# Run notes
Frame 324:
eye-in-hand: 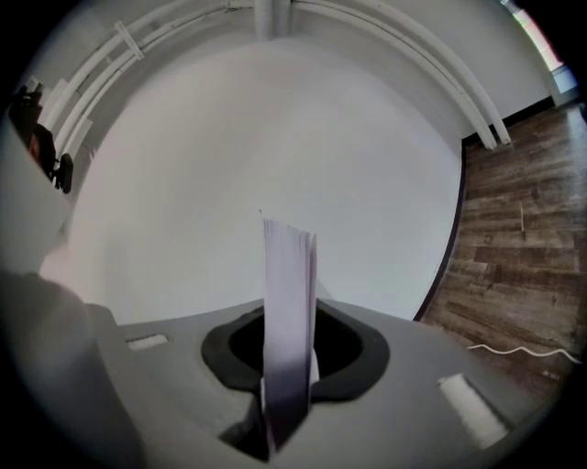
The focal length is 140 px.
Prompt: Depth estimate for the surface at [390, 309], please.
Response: Looking through the camera, the surface at [390, 309] is about 524 millimetres away.

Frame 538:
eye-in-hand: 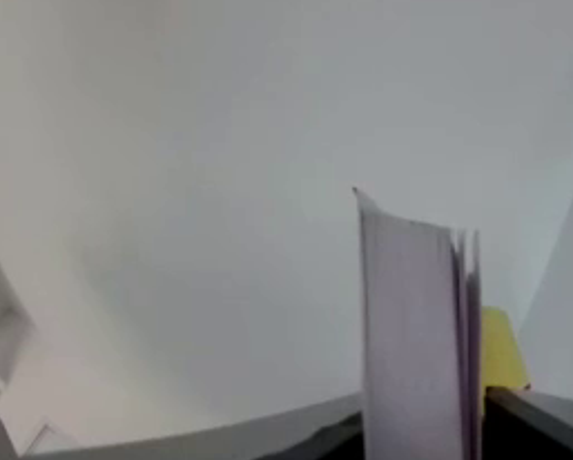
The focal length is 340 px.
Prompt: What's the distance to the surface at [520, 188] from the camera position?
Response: The surface at [520, 188] appears at a camera distance of 286 millimetres.

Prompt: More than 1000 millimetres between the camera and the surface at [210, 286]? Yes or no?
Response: no

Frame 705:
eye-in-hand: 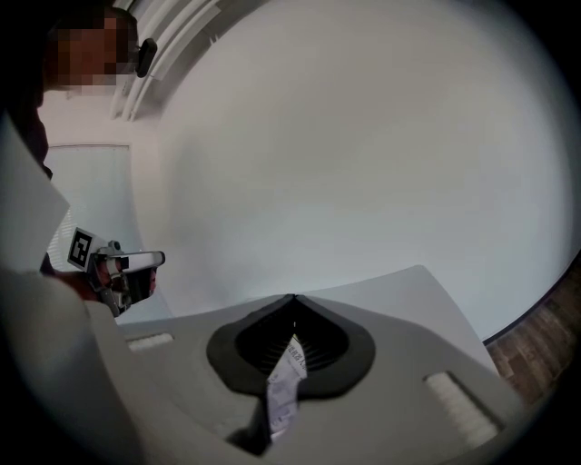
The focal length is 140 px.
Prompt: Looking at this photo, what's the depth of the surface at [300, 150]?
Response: Relative to the camera, the surface at [300, 150] sits at a depth of 382 millimetres.

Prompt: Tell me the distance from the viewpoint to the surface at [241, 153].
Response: The distance between the lens and the surface at [241, 153] is 471 millimetres.

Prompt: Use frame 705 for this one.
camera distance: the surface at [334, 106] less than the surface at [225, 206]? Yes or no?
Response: yes

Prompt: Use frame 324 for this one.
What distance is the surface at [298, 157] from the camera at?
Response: Looking through the camera, the surface at [298, 157] is about 458 millimetres away.

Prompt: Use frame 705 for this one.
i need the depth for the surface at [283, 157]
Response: The estimated depth of the surface at [283, 157] from the camera is 410 millimetres.

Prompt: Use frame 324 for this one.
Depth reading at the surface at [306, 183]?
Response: The surface at [306, 183] is at a depth of 463 millimetres.

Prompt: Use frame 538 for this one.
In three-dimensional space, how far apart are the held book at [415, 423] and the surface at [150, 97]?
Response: The surface at [150, 97] lies at a distance from the held book at [415, 423] of about 477 millimetres.

